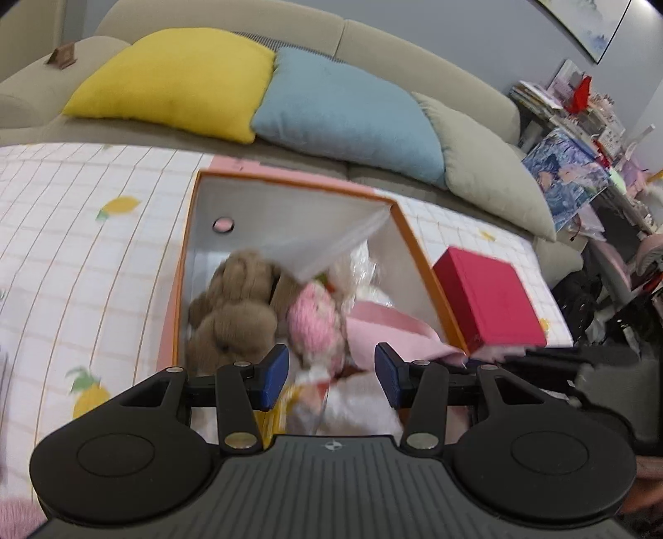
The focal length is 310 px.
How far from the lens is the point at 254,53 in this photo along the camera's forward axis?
1.869 ft

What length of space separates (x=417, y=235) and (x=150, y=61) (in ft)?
2.065

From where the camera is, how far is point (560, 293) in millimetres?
886

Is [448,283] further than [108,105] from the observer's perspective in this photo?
No

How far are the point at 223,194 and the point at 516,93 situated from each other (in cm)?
165.1

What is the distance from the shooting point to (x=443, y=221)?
568mm

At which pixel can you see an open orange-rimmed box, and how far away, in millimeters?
[414,247], 297 millimeters

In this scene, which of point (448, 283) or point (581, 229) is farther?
point (581, 229)

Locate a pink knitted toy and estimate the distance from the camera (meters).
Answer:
[311,319], 0.239 meters

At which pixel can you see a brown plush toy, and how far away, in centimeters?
[232,307], 22.4 centimeters

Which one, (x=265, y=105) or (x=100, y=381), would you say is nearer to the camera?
(x=100, y=381)

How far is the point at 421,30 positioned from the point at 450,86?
30.4cm

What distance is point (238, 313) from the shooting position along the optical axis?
0.711 feet

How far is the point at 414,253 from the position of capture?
29.6cm

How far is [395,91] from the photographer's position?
2.268 ft

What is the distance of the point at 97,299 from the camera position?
25.1cm

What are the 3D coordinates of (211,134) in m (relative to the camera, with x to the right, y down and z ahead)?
(-0.213, -0.250, 0.471)

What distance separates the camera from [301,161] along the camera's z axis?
0.548m

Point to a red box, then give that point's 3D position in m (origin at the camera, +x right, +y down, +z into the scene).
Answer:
(493,294), at (0.163, 0.018, 0.284)

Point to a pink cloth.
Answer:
(394, 332)

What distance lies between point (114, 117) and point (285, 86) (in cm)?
34.1

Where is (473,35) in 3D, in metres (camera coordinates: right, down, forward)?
(0.656, -1.130, 1.006)
